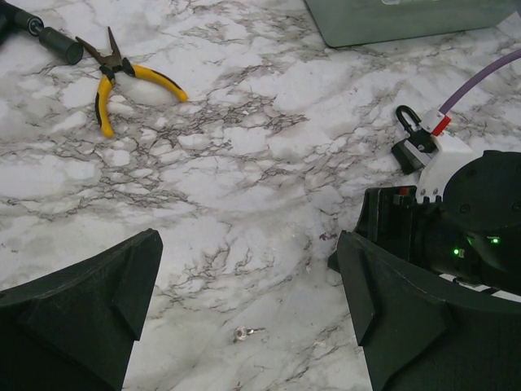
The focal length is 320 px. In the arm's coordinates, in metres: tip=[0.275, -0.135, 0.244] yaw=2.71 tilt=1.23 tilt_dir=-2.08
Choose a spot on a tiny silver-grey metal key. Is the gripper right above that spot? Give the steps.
Tiny silver-grey metal key: pixel (241, 333)
Going straight down, the gripper lands at: (210, 284)
Error right in the image: about 0.037 m
Error up in the image: about -0.052 m
Image right, in the arm's axes = (cos(yaw), sin(yaw)) = (cos(2.71), sin(2.71)) = (-0.908, 0.418)
Image up, in the arm's axes = (-sin(yaw), cos(yaw)) = (-0.418, -0.908)
Move = error right * image right + error up * image up = 0.037 * (-0.908, 0.418) + (-0.052) * (-0.418, -0.908) = (-0.012, 0.063) m
Goal = tip + move = (0.275, -0.135) + (-0.012, 0.063) = (0.263, -0.072) m
Length of the move = sqrt((-0.012)^2 + 0.063^2) = 0.064 m
Lined up (within 0.02 m)? 0.064 >= 0.02, so no
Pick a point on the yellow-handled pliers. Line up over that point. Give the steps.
Yellow-handled pliers: pixel (112, 63)
Going straight down, the gripper lands at: (210, 284)
Error right in the image: about -0.142 m
Error up in the image: about 0.267 m
Image right, in the arm's axes = (cos(yaw), sin(yaw)) = (cos(2.71), sin(2.71)) = (-0.908, 0.418)
Image up, in the arm's axes = (-sin(yaw), cos(yaw)) = (-0.418, -0.908)
Move = error right * image right + error up * image up = -0.142 * (-0.908, 0.418) + 0.267 * (-0.418, -0.908) = (0.017, -0.302) m
Goal = tip + move = (0.275, -0.135) + (0.017, -0.302) = (0.292, -0.437) m
Length of the move = sqrt(0.017^2 + (-0.302)^2) = 0.302 m
Lined up already (within 0.02 m)? 0.302 >= 0.02, so no
